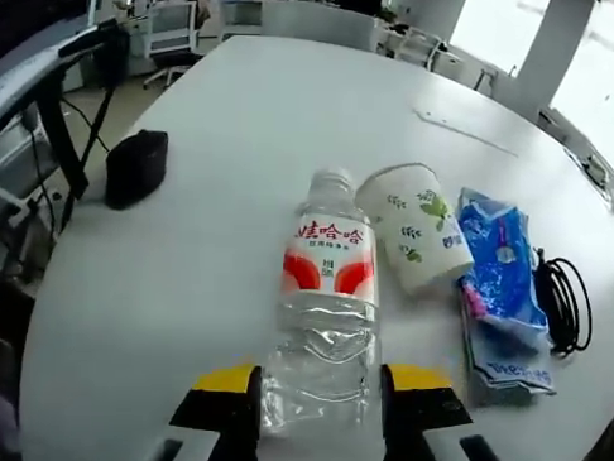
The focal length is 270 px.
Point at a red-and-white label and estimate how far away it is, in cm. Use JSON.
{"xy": [330, 257], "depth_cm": 12.0}
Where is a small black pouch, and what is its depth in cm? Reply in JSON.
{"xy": [138, 167], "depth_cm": 17.5}
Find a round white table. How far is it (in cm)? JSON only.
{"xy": [239, 114], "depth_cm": 29.9}
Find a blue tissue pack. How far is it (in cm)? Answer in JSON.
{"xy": [502, 281], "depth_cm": 18.5}
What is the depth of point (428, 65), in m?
2.549
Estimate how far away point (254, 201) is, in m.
0.213
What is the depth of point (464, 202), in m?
0.239
